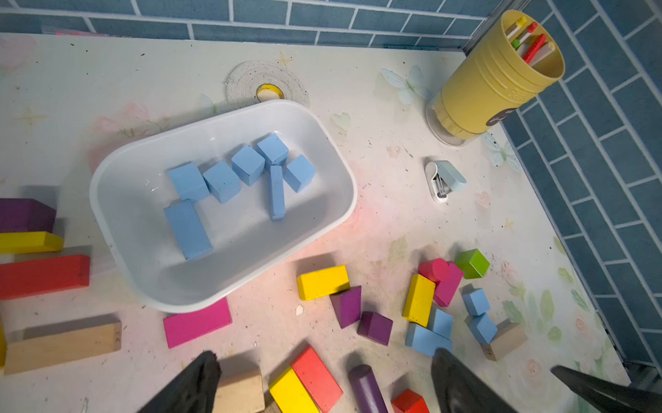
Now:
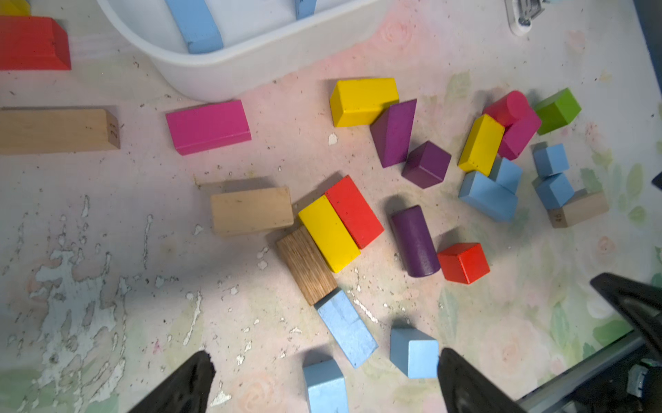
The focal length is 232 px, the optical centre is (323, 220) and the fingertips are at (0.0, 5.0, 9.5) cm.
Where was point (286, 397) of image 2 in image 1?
out of view
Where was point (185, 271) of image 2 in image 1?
out of view
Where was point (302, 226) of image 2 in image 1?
[273, 402]
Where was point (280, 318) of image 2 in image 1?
out of view
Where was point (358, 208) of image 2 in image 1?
[320, 376]
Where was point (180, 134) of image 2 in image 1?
[173, 334]
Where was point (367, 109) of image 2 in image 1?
[324, 294]
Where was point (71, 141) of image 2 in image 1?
[80, 355]
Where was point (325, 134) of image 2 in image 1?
[293, 307]
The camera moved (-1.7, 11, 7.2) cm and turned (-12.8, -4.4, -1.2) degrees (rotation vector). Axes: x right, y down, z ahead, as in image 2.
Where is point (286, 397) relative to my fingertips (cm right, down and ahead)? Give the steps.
Same point in image 1: out of view, so can't triangulate
Estimated depth: about 19.7 cm
Right of the camera: about -3.1 cm
Down from the camera: about 14.0 cm
From the fingertips = (right, down, depth) - fingertips = (-3.1, 14.0, 19.7) - (0.0, 5.0, 9.5) = (-3.1, 9.0, 10.2) cm
Between the fingers? no
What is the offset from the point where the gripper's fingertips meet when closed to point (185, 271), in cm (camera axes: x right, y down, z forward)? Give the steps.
Same point in image 1: out of view, so can't triangulate
Estimated depth: about 18.7 cm
Right of the camera: about -11.1 cm
Down from the camera: about 3.8 cm
From the fingertips = (right, down, depth) - fingertips = (-11.1, 3.8, 18.7) - (0.0, 5.0, 9.5) = (-11.1, -1.2, 9.2) cm
Between the fingers? no
